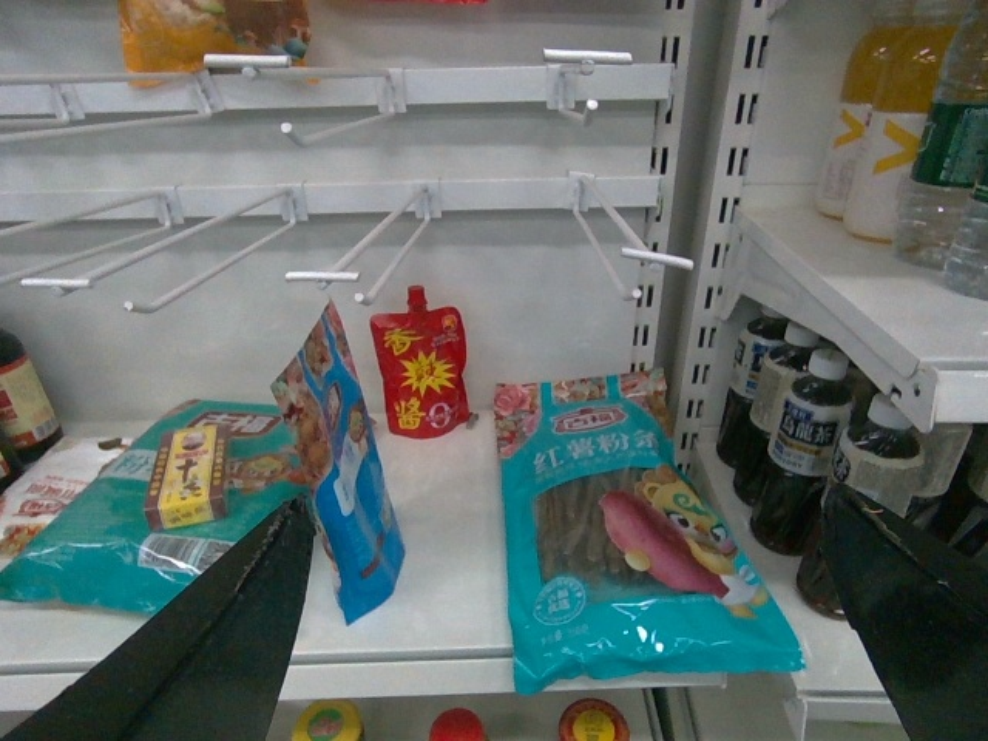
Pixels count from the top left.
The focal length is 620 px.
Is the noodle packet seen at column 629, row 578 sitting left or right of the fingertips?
right
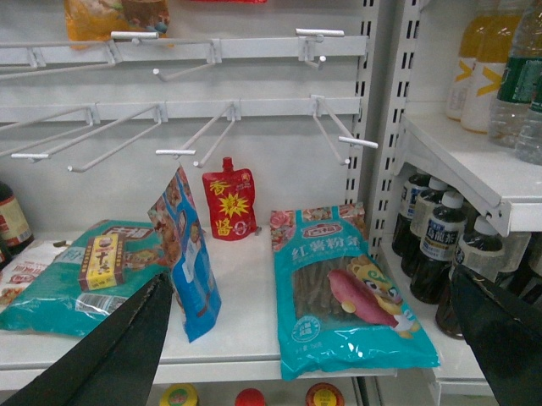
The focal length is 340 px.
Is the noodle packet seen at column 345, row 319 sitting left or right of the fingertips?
right
